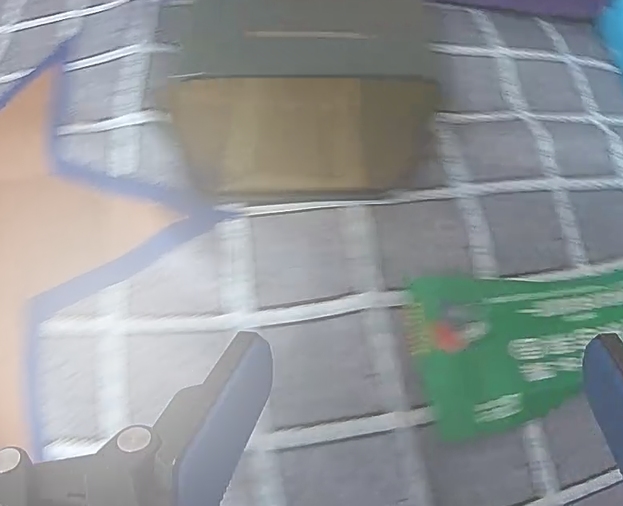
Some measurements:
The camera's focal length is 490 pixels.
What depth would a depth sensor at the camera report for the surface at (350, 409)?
143 mm
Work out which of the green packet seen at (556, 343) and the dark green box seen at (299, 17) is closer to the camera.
The dark green box
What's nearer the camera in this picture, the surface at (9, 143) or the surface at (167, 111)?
The surface at (167, 111)
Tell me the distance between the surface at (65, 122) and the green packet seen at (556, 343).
206 mm
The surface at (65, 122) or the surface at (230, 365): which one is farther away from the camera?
The surface at (65, 122)
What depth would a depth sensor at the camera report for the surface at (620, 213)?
179 mm
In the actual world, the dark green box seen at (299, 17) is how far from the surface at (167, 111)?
45 mm
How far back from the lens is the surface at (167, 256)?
160 mm
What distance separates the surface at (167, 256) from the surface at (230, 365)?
67 mm
